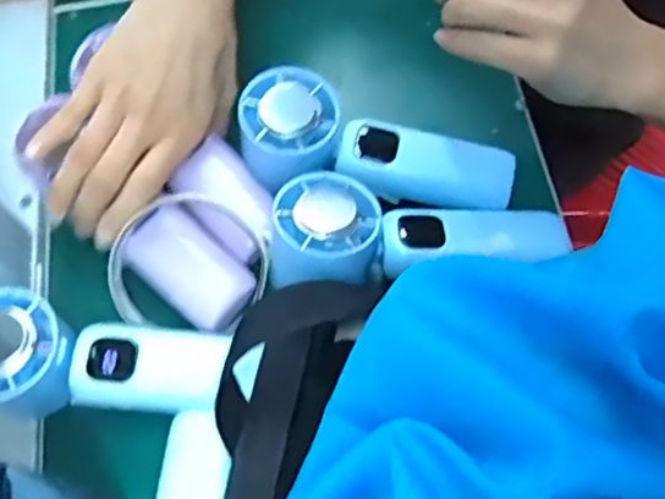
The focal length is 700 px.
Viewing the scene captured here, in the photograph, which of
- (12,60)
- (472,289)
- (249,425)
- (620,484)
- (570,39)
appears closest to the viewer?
(620,484)

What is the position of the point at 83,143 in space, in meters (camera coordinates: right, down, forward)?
(-0.126, -0.054, 0.360)

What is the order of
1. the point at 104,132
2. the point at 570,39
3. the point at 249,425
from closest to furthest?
the point at 570,39 < the point at 249,425 < the point at 104,132

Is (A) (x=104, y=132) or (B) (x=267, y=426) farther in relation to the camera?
(A) (x=104, y=132)

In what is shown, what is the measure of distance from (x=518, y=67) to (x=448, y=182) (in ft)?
0.284

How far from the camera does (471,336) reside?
0.253 metres

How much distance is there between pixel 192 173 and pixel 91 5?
0.177m

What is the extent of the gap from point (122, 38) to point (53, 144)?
0.065m

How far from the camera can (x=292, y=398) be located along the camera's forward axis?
33.1cm

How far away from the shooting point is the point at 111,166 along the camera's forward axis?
0.366 metres

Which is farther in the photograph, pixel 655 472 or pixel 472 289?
pixel 472 289

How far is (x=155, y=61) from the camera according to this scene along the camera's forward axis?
1.203 ft

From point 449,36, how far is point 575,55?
5.8cm

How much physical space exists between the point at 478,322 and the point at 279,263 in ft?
0.464

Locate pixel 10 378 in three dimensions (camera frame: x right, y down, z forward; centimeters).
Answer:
(-15.2, 6.1, 33.7)

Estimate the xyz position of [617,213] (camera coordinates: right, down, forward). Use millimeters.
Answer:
(113, -14, 277)

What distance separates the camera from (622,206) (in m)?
0.278

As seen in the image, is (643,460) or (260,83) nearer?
(643,460)

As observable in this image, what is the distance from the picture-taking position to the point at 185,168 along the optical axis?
40.7cm

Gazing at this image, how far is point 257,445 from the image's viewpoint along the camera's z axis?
0.323m

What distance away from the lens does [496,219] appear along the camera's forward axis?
1.228ft

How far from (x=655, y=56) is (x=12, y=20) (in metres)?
0.416

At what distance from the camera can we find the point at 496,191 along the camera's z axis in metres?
0.386
